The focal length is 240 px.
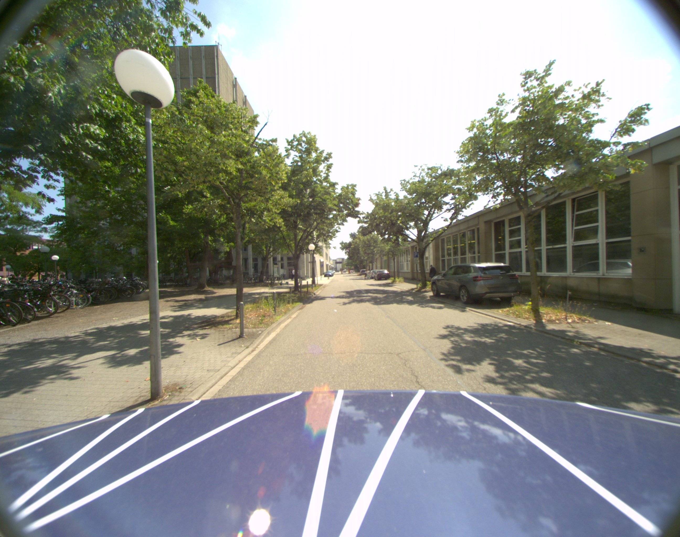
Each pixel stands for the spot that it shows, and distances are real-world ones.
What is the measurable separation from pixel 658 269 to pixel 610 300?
177 centimetres

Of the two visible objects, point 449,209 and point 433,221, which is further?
point 433,221

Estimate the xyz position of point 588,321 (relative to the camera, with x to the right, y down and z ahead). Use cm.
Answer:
(695, 140, 671)

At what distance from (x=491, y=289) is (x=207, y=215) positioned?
10439mm

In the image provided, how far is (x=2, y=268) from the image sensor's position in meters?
47.1

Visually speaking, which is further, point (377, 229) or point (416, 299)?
point (377, 229)

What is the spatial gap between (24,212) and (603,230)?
111ft

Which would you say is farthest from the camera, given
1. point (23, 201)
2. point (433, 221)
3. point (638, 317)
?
point (23, 201)

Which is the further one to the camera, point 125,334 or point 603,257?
point 603,257

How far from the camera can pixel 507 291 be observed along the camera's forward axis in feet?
28.9

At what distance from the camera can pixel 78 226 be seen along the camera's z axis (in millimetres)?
23230

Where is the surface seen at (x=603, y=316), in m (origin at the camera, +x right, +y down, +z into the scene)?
(8.05, 1.38, 7.34)

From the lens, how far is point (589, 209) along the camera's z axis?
8841 mm

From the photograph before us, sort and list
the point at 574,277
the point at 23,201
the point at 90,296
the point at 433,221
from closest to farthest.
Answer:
1. the point at 574,277
2. the point at 90,296
3. the point at 433,221
4. the point at 23,201

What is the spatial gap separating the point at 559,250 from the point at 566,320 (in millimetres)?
4750

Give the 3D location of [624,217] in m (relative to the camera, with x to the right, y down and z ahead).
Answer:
(9.34, -1.78, 7.87)

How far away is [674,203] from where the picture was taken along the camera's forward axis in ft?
21.1

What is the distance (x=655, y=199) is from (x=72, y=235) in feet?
132

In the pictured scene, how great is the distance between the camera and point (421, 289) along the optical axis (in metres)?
16.2

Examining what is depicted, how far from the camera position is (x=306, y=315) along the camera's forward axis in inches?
361

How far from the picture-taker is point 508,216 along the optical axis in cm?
1211

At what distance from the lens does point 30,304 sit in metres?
7.21

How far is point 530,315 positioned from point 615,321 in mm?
2130
